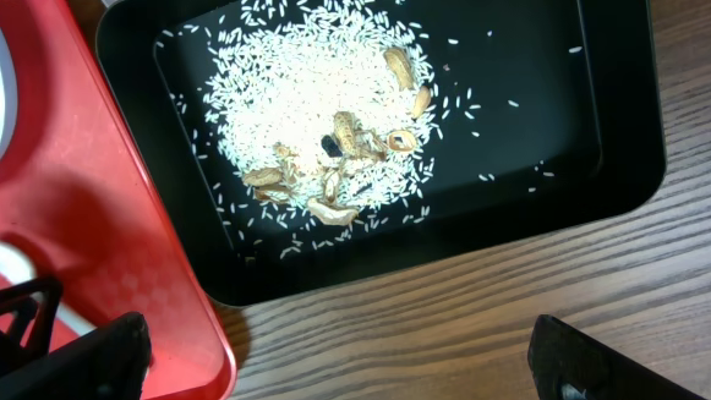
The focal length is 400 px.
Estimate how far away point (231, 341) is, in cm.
30.4
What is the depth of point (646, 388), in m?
0.061
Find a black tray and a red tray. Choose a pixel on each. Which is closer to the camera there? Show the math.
Black tray: pixel (580, 132), depth: about 23.6 cm
Red tray: pixel (64, 201), depth: about 28.2 cm
Compare the depths: 23.6 < 28.2
Closer: black tray
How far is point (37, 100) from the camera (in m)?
0.264
